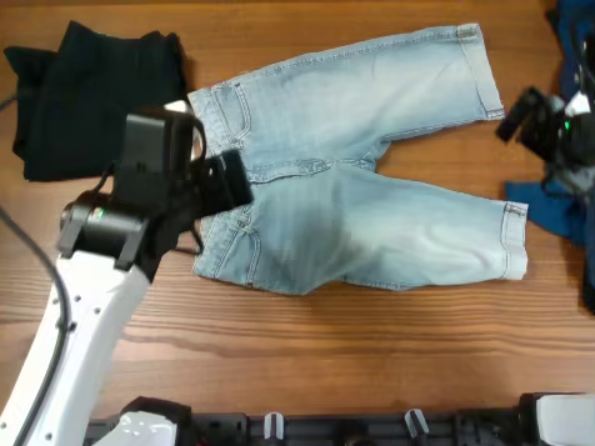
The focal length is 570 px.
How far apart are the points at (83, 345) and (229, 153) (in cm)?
29.9
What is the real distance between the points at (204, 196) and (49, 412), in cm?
28.7
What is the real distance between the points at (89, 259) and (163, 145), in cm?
12.1
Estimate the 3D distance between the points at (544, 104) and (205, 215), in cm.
40.4
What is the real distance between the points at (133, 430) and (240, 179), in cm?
30.0
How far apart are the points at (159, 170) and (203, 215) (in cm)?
14.3
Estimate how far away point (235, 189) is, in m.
0.66
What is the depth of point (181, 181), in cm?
59.3
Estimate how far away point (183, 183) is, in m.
0.59
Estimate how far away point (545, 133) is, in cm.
64.5
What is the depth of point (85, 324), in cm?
43.5
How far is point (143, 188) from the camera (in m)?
0.52
